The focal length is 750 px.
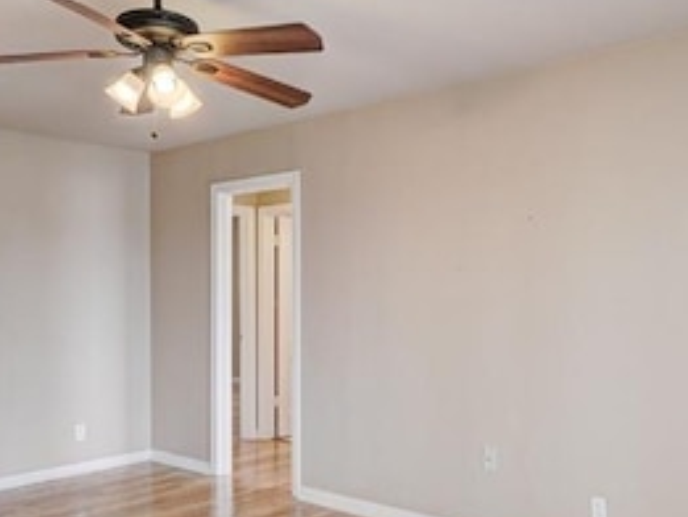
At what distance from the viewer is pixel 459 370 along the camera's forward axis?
4.14 meters

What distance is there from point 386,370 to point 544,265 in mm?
1247

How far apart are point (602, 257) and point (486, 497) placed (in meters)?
1.45

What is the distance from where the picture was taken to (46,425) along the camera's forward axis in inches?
218

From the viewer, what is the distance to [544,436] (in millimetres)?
3739

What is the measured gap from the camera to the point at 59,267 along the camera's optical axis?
568 centimetres

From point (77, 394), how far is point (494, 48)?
4021 millimetres

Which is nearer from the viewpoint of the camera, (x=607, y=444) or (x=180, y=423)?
(x=607, y=444)

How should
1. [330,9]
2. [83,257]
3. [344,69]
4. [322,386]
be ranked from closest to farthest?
[330,9] → [344,69] → [322,386] → [83,257]

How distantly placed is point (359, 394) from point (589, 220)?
1.83 m

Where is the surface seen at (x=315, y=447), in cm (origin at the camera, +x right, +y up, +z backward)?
(-18, -126, -489)

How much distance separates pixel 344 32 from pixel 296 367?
241 centimetres

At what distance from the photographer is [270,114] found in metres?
4.92

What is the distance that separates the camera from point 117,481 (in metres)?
5.42

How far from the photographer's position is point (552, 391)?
3720 mm

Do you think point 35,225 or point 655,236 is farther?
point 35,225

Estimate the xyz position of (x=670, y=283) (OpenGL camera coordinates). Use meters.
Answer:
(1.49, -0.12, -3.32)

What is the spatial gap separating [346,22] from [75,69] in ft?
4.91

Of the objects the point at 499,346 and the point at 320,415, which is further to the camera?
the point at 320,415

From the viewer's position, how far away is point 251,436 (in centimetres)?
688

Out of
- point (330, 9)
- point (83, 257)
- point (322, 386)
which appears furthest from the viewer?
point (83, 257)

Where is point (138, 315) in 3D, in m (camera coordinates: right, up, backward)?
(-1.64, -0.47, -6.10)

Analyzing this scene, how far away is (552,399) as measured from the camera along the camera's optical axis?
3717 millimetres
